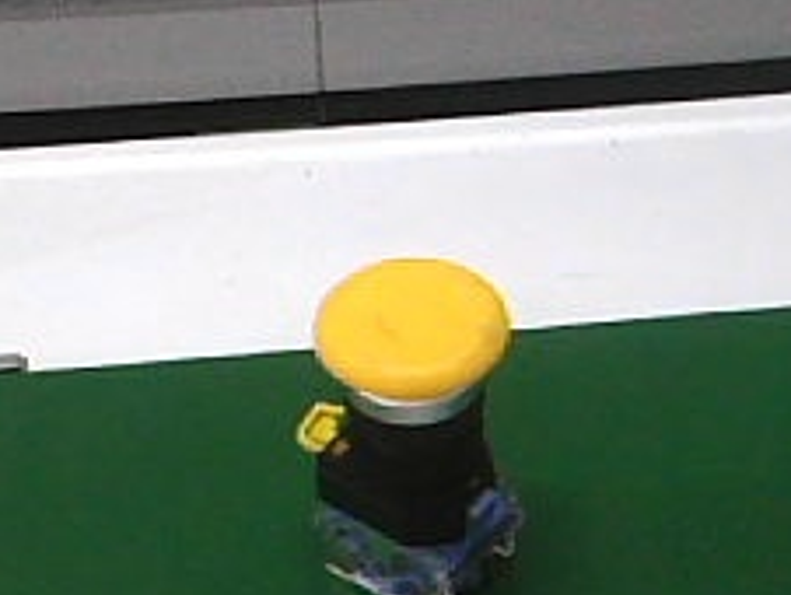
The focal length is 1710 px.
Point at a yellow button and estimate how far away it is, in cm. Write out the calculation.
Position in the image: (407, 330)
Edge pixels: (316, 330), (509, 330)
Apparent span = 509 - 316 = 193 px
Physical span: about 3.6 cm
Depth = focal length * physical span / apparent span = 1710 * 3.6 / 193 = 31.9 cm
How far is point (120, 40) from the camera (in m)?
0.593
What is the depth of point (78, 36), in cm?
58.8
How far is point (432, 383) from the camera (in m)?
0.317
